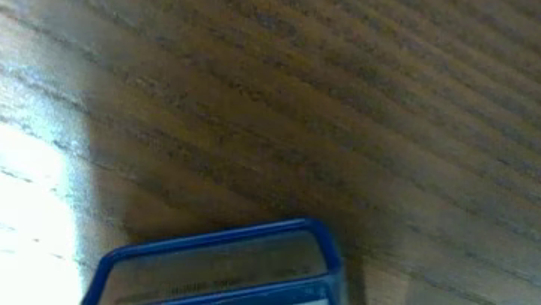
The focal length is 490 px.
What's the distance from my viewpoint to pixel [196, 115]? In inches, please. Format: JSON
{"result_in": 3.2}
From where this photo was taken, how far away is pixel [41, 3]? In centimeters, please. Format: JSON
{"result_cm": 7.4}
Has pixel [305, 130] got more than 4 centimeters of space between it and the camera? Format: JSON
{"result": true}
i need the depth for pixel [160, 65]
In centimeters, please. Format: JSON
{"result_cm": 7.9}
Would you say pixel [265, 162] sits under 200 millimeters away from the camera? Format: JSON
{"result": true}
